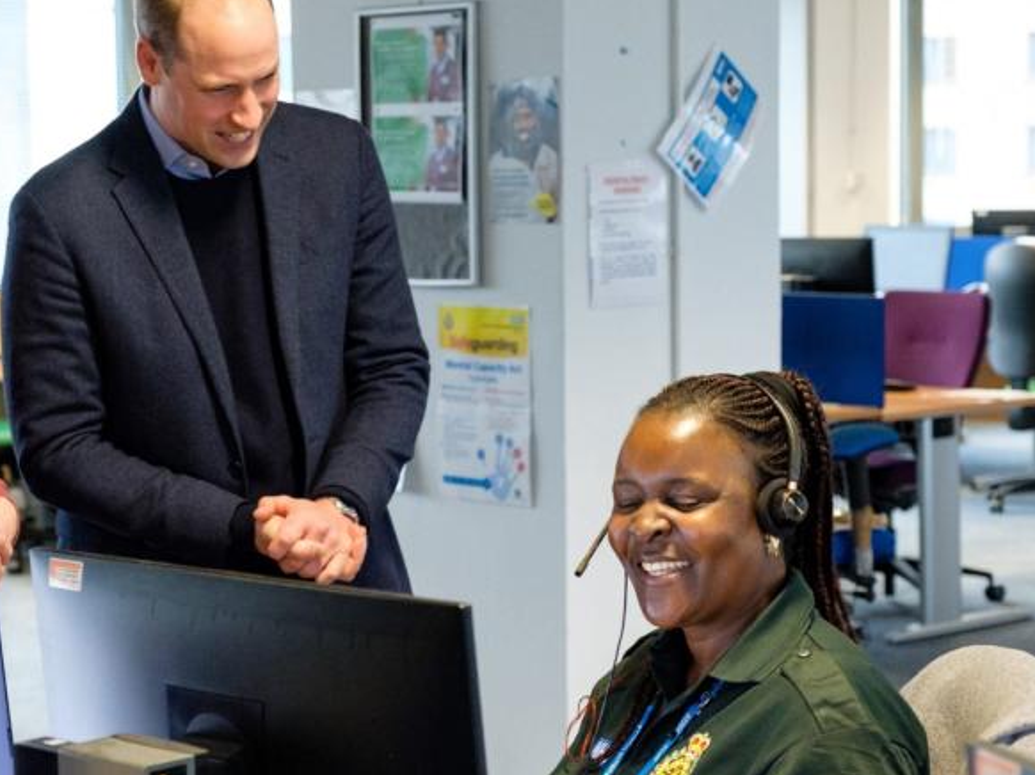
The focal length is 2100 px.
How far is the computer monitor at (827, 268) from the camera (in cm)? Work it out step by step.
Opposite edges: (779, 265), (874, 265)
Real size: about 33.3 cm
Apparent size = 874 - 779 = 95 px
Distance = focal length * real size / apparent size = 2100 * 33.3 / 95 = 736.1 cm
